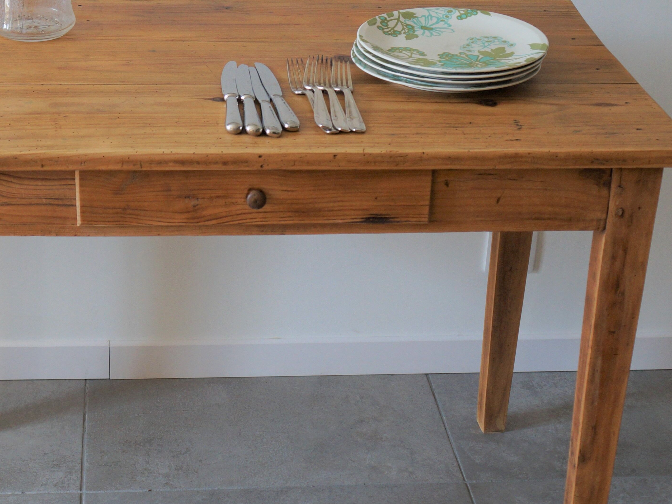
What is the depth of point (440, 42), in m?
1.703
